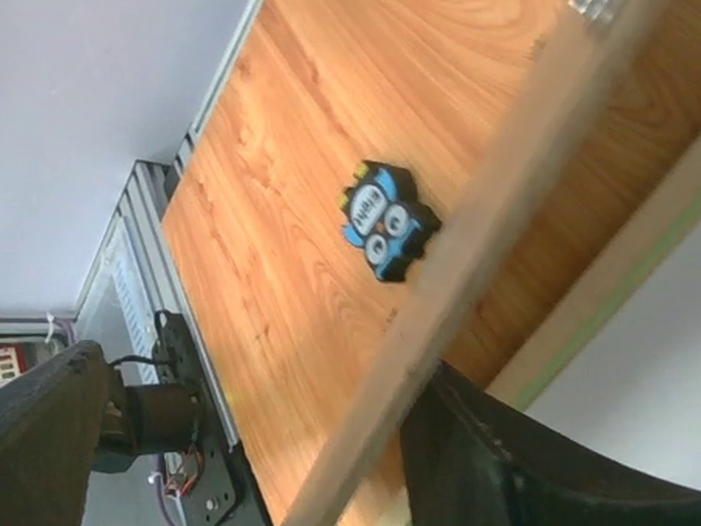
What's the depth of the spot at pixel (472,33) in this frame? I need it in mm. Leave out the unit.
381
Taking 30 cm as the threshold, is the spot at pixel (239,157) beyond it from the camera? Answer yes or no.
Yes
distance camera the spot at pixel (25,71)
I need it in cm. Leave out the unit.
60.5
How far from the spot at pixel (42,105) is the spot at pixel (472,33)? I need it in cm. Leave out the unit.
46.1
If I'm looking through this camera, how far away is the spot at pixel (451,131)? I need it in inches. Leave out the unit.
15.3
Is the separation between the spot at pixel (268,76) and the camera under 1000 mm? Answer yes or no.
Yes
